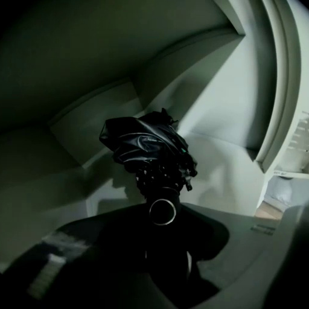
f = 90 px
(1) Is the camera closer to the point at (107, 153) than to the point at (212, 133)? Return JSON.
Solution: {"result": false}
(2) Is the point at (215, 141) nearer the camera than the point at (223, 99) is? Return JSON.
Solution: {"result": false}
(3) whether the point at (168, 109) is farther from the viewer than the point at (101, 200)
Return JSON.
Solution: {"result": true}
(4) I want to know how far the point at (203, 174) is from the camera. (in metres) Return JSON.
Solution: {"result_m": 0.128}
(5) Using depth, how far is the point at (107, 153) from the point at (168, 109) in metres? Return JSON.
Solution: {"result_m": 0.248}
